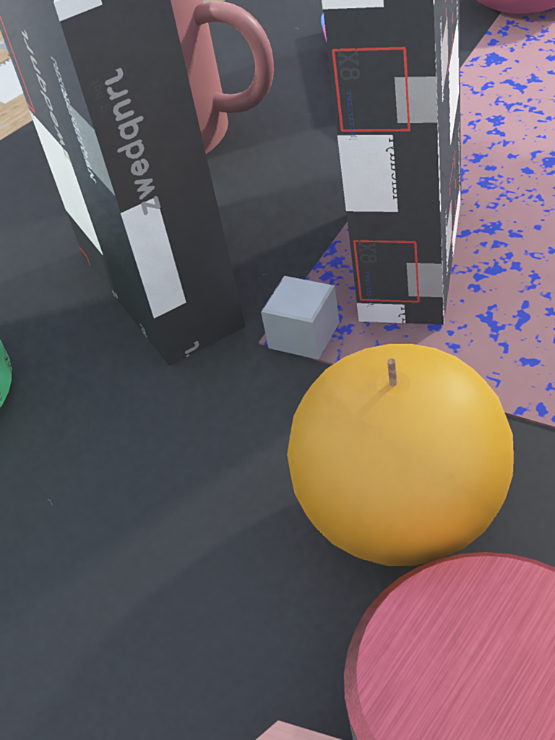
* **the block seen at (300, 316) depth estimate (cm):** 40.9
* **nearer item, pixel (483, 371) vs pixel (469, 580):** pixel (469, 580)
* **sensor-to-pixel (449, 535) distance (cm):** 31.2
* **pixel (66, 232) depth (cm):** 51.6
